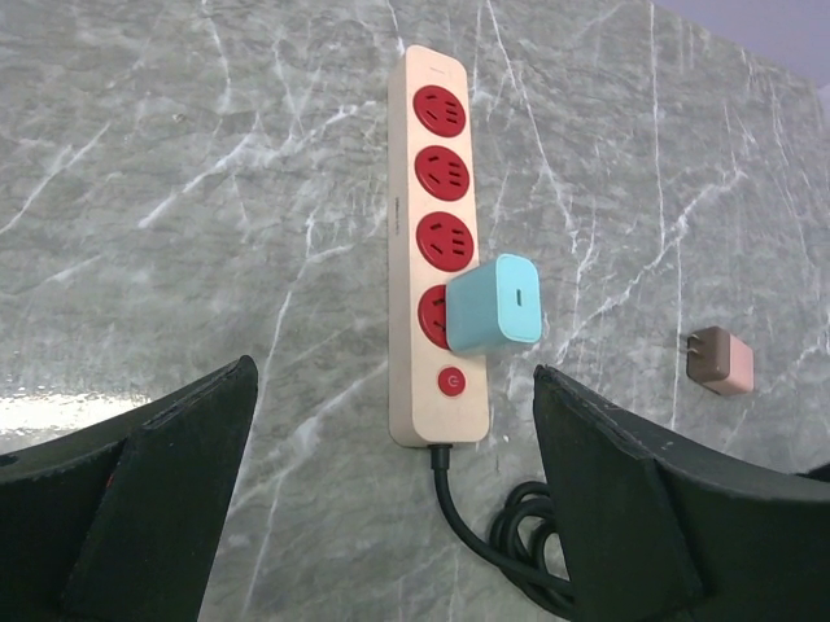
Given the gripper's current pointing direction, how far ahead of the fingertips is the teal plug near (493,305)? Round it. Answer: approx. 7 centimetres
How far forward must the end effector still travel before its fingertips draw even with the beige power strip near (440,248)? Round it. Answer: approx. 13 centimetres
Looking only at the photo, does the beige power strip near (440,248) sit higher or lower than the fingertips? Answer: higher
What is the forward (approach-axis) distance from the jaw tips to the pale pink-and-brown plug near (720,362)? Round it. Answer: approx. 13 centimetres
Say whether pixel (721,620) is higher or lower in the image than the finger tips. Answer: lower
